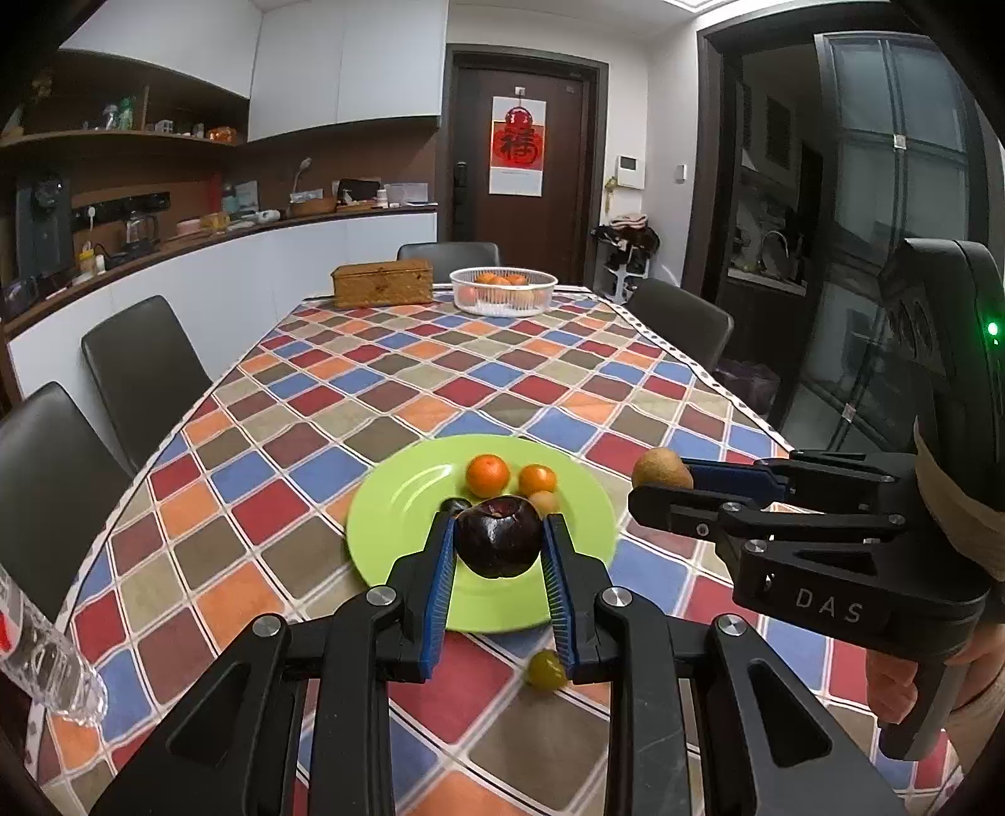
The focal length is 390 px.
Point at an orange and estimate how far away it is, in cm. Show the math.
Pixel: (487, 474)
Edges: (465, 476), (509, 476)
Apparent span = 509 − 465 = 44 px
True span ≈ 3.8 cm
Distance from the camera = focal length × true span / apparent span = 390 × 3.8 / 44 = 33.7 cm
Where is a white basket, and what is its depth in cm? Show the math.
Pixel: (479, 299)
Edges: (453, 290), (552, 293)
Apparent span = √((552 − 453)² + (293 − 290)²) = 99 px
True span ≈ 22.9 cm
Distance from the camera = focal length × true span / apparent span = 390 × 22.9 / 99 = 90.2 cm
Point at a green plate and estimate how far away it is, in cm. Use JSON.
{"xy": [399, 497], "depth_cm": 33.0}
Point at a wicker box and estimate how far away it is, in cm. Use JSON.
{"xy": [392, 282], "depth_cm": 88.3}
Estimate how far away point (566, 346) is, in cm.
69.7
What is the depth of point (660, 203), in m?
1.829
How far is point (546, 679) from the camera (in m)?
0.191
